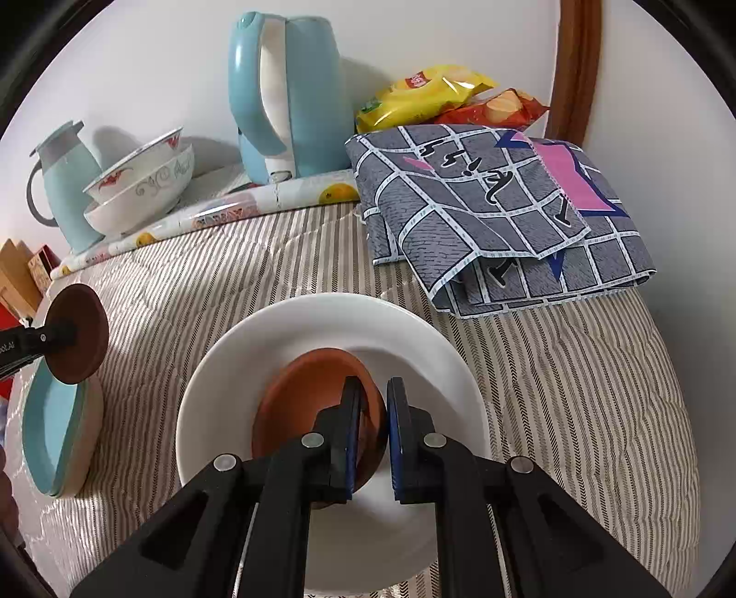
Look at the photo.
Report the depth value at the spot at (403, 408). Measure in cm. 9.3 centimeters.
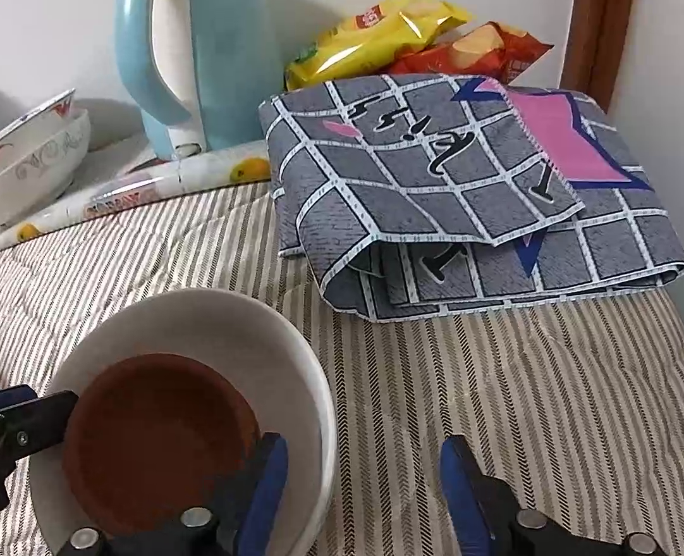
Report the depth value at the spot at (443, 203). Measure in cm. 21.1 centimeters.
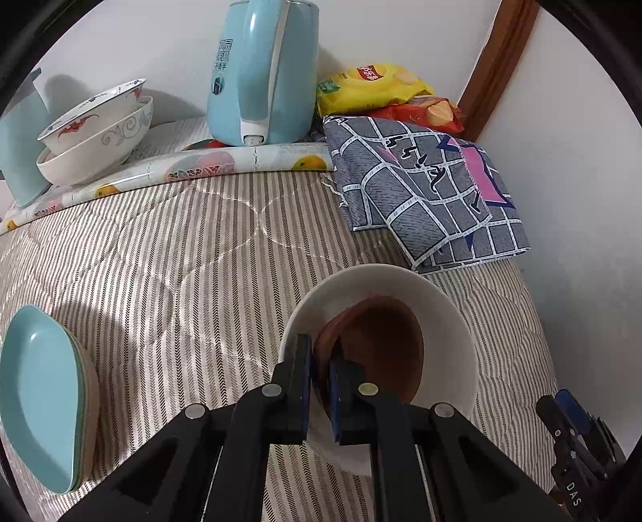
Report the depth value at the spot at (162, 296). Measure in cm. 17.0 centimeters.
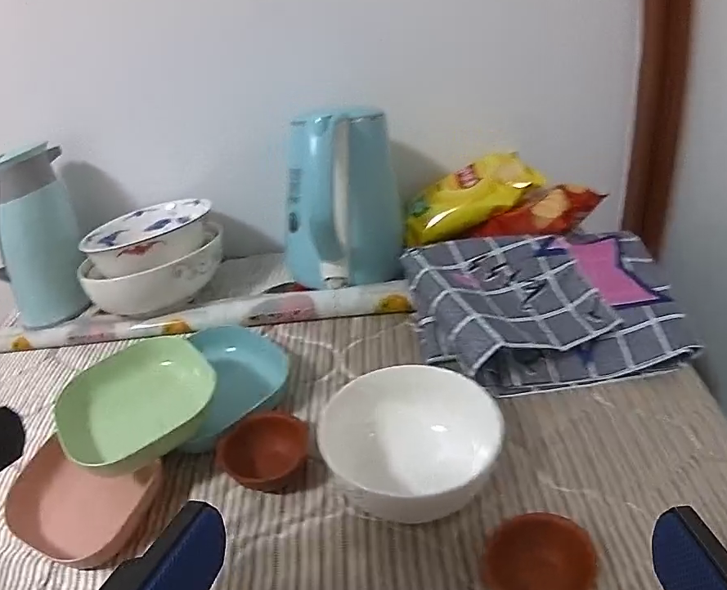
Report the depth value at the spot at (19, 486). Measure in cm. 34.0 centimeters.
